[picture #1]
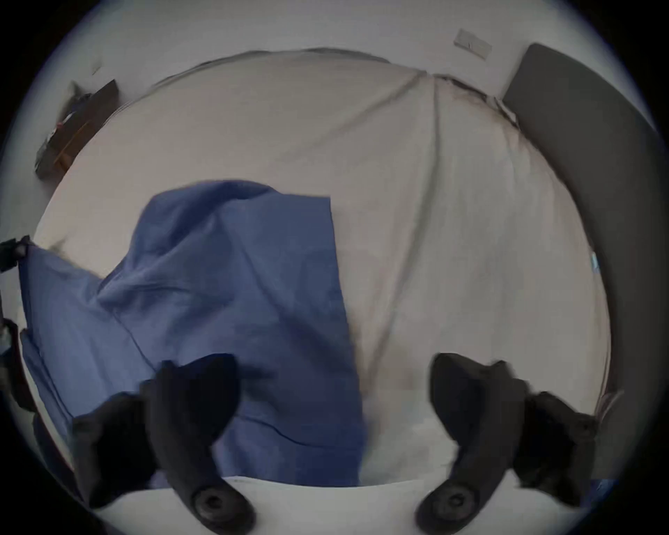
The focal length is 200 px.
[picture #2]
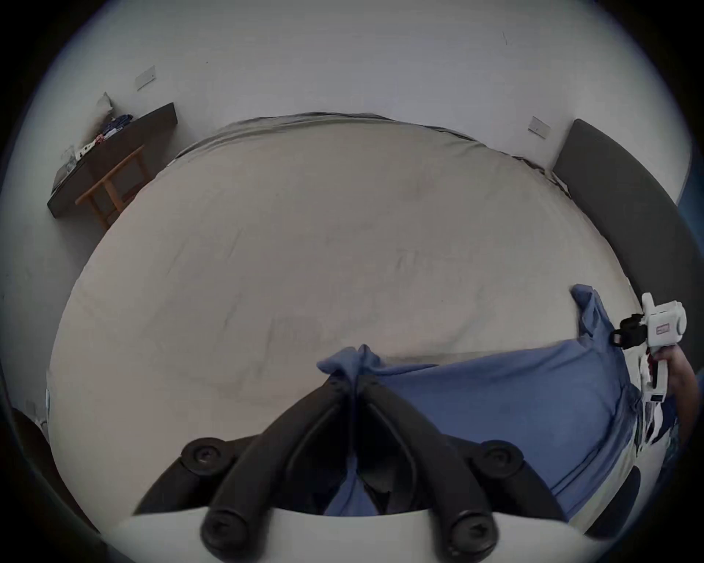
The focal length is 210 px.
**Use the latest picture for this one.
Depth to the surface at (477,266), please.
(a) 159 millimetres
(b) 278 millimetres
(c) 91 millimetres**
(b) 278 millimetres

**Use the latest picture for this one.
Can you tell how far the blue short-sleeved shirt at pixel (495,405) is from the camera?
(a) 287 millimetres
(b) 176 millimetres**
(b) 176 millimetres

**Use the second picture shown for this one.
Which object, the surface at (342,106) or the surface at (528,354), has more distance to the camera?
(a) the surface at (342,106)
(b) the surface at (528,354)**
(a) the surface at (342,106)

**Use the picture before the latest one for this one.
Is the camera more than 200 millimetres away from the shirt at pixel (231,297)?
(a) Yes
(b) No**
(b) No

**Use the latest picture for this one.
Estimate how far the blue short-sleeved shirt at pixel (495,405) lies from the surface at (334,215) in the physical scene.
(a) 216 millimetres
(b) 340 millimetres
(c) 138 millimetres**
(b) 340 millimetres

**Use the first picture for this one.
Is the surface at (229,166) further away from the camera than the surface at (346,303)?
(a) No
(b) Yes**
(b) Yes

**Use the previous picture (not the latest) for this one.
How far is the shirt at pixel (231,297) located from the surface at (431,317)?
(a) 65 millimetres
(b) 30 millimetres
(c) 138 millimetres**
(c) 138 millimetres

